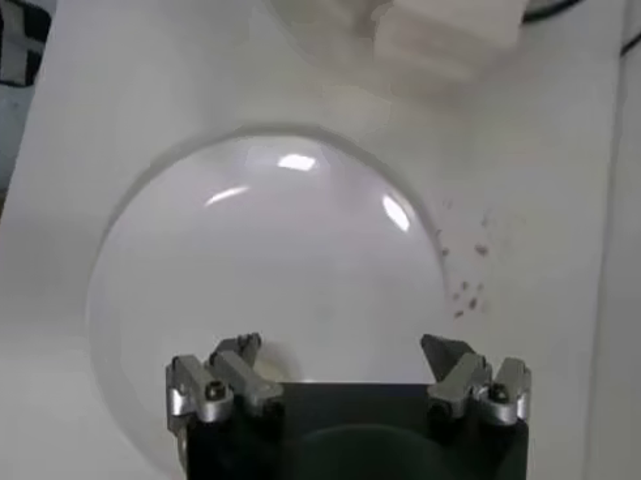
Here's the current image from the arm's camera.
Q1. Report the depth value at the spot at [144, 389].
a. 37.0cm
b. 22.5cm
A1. a. 37.0cm

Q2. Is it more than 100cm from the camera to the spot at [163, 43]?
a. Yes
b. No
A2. b. No

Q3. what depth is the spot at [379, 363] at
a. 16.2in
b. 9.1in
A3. a. 16.2in

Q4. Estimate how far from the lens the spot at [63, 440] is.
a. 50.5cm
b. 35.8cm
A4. b. 35.8cm

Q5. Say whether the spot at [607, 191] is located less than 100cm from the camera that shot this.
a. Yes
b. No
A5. a. Yes

